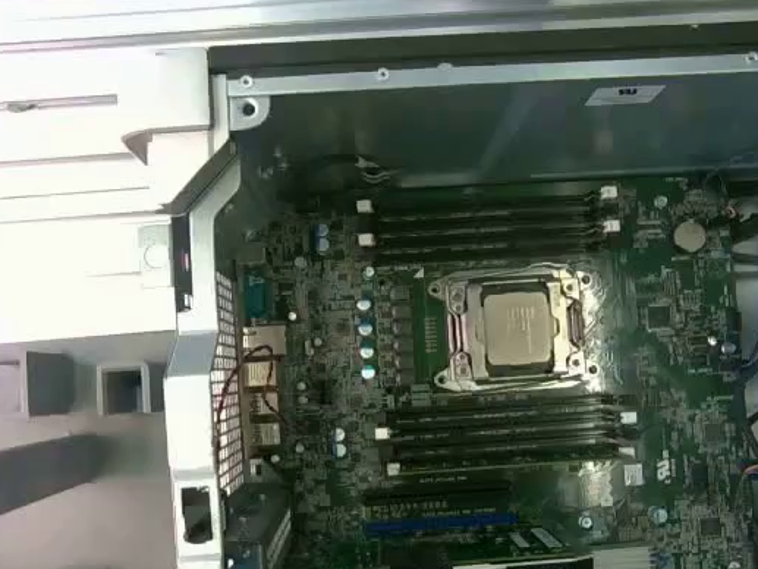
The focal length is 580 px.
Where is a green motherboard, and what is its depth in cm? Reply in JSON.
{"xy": [497, 399], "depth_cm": 35.6}
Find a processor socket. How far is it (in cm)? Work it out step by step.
Position in the image: (513, 320)
Opposite edges: (447, 332), (582, 323)
Apparent span = √((582 − 447)² + (332 − 323)²) = 135 px
True span ≈ 8.3 cm
Depth = focal length × true span / apparent span = 580 × 8.3 / 135 = 35.7 cm
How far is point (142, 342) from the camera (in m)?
0.368
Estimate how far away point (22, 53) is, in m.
0.377
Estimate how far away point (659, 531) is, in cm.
35.7
